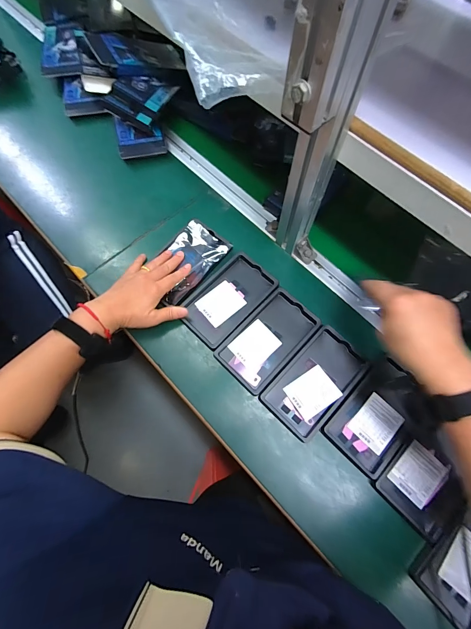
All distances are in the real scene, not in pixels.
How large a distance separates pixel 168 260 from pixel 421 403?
407mm

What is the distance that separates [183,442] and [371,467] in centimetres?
74.2

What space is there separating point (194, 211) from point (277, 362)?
32.2 centimetres

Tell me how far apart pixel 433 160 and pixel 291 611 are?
521 mm

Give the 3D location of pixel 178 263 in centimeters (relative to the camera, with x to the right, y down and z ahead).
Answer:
(-9.7, -8.7, 49.0)

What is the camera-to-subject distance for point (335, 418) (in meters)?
0.416

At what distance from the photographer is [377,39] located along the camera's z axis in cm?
24.3

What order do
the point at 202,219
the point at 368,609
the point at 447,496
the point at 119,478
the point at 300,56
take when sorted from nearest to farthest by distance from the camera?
the point at 300,56
the point at 368,609
the point at 447,496
the point at 202,219
the point at 119,478

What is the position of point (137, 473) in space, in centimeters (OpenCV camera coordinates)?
(-33.4, 53.9, 98.0)

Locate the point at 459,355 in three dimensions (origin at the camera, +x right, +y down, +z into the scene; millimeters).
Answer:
(228, 42, 294)

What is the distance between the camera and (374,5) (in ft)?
0.697

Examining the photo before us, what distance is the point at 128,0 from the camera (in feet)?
1.484

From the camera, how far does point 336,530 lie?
38.5cm

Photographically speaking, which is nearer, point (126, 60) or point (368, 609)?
point (368, 609)

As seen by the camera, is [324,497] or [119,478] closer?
[324,497]

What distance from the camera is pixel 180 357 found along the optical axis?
0.825m

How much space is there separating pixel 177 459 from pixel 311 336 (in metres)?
0.767

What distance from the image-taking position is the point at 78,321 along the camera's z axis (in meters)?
0.390

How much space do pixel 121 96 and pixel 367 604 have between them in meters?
0.805

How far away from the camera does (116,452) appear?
1.000 meters

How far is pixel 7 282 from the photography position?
0.719 meters

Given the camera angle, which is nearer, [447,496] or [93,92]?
[447,496]

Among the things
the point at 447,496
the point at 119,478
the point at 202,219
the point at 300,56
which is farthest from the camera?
the point at 119,478
